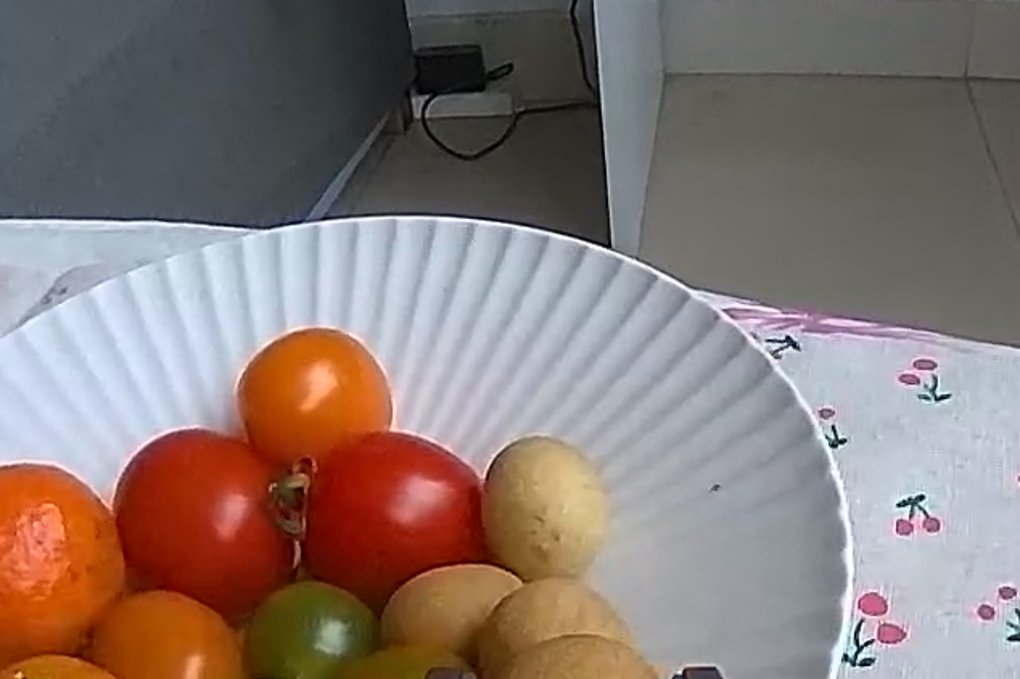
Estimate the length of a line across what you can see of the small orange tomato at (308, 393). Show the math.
True size: about 3.2 cm
Edges: (240, 425), (379, 362)
Size in the image = sqrt((379 - 240)^2 + (425 - 362)^2) = 153 px
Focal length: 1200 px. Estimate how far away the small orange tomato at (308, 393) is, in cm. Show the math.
Depth = focal length * true size / size in the image = 1200 * 3.2 / 153 = 25.1 cm
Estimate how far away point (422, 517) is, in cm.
22.4
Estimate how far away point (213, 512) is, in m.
0.22
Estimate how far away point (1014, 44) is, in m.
1.17
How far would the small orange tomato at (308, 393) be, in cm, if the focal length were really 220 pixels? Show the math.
Depth = focal length * true size / size in the image = 220 * 3.2 / 153 = 4.6 cm
